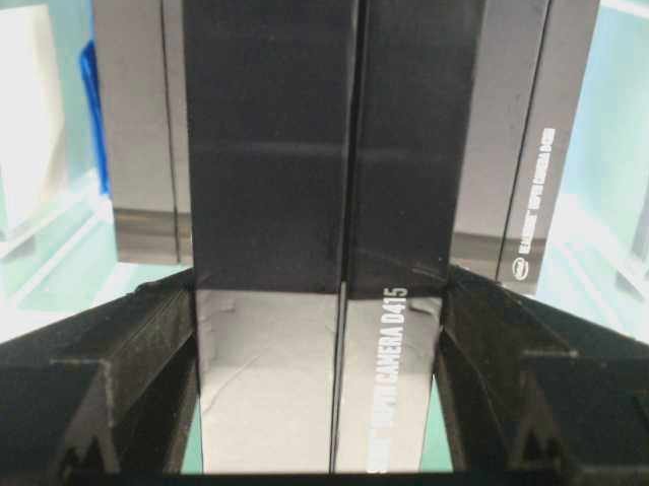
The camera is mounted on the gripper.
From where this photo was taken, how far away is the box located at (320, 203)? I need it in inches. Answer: 5.0 inches.
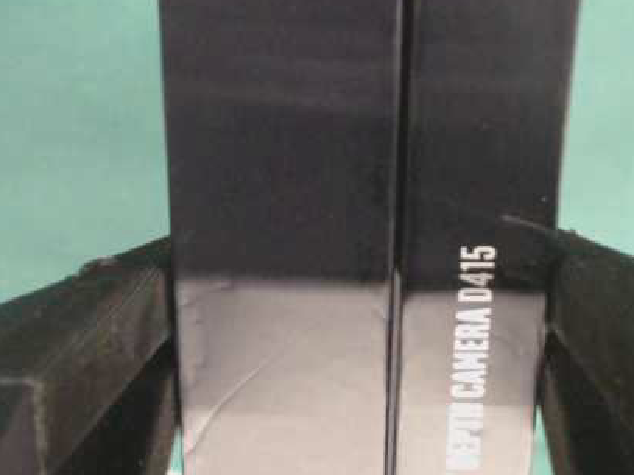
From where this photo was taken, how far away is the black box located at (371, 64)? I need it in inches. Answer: 4.6 inches.
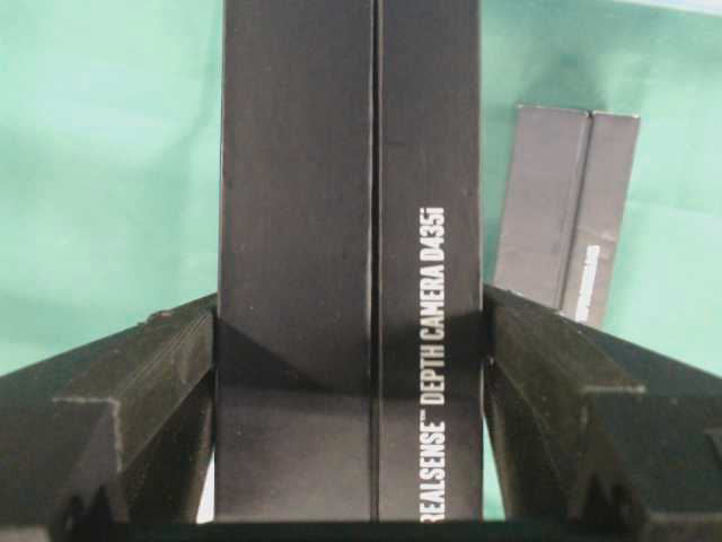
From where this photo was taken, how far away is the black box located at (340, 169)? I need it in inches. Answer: 5.6 inches.
